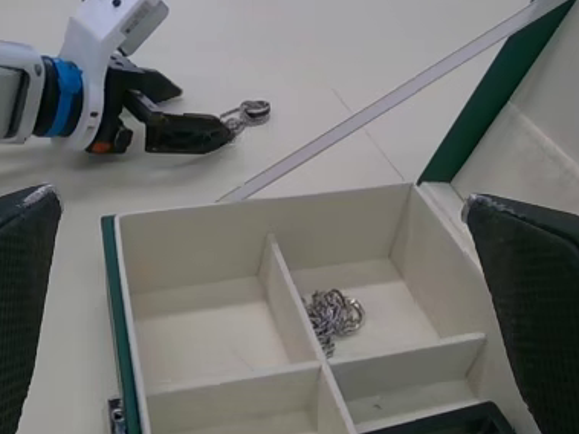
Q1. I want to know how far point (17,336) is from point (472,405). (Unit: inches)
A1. 9.2 inches or so.

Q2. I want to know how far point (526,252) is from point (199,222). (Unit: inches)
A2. 8.6 inches or so.

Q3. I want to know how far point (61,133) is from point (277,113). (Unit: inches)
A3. 6.8 inches or so.

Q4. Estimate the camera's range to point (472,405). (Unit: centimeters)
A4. I'd say 27.3 centimeters.

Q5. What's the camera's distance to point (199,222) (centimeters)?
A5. Maybe 29.4 centimeters.

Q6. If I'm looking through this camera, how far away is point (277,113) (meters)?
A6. About 0.467 meters.

